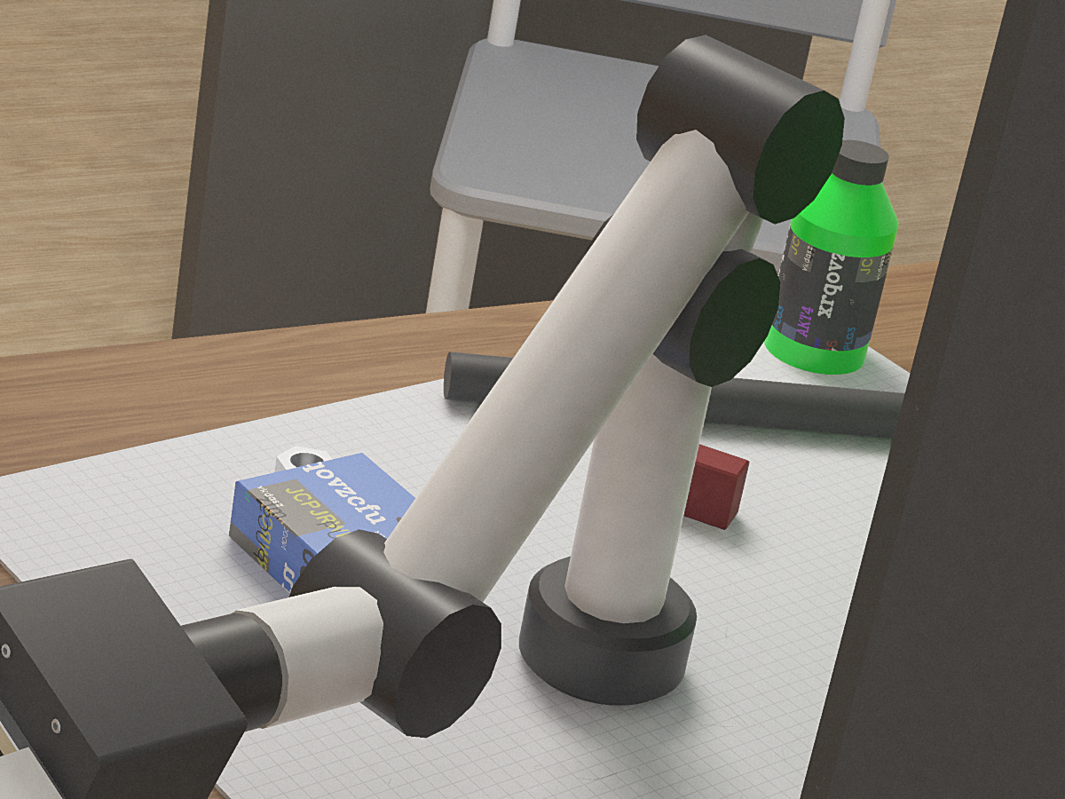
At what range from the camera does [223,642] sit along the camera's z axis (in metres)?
0.946

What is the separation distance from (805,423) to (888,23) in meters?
1.482

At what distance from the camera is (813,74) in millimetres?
4249

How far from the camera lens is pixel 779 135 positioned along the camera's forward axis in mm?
1047

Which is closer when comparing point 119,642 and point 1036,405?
point 1036,405

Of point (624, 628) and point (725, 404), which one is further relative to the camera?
point (725, 404)

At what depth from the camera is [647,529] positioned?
1.130 m

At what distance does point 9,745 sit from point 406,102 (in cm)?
211.1

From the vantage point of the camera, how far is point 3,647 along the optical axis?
896mm

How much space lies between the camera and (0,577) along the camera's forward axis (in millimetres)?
1173

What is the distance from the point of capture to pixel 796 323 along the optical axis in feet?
4.805

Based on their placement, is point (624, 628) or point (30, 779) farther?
point (624, 628)

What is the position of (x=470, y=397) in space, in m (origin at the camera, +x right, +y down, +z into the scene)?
(-0.031, -0.001, 1.366)

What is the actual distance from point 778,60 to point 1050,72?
8.483ft

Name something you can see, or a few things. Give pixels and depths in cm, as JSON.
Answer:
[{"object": "block", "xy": [716, 487], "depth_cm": 129.7}]

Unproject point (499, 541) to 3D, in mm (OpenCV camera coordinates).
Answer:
(-13, 54, 1017)

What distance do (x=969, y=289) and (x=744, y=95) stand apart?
41.6 centimetres

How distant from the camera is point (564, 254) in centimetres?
317.6
